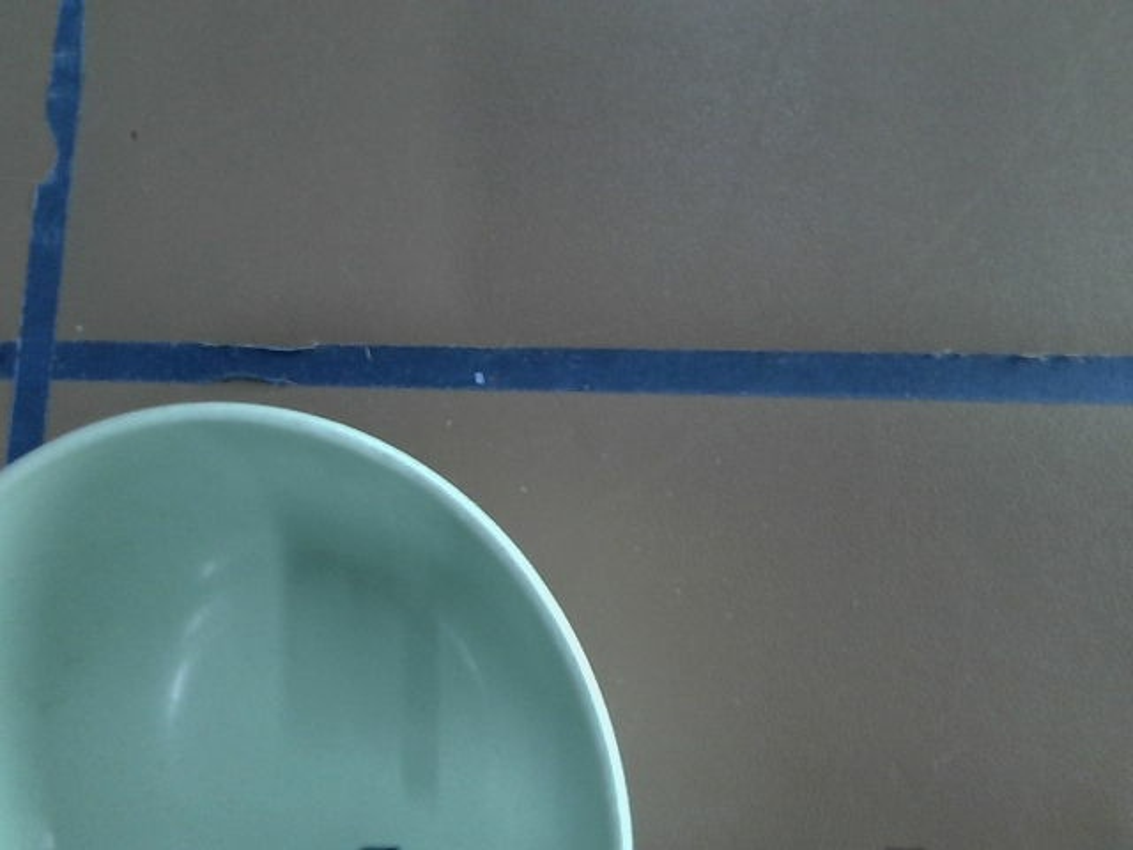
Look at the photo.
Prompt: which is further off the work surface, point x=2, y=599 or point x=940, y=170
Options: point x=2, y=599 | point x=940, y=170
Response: point x=2, y=599

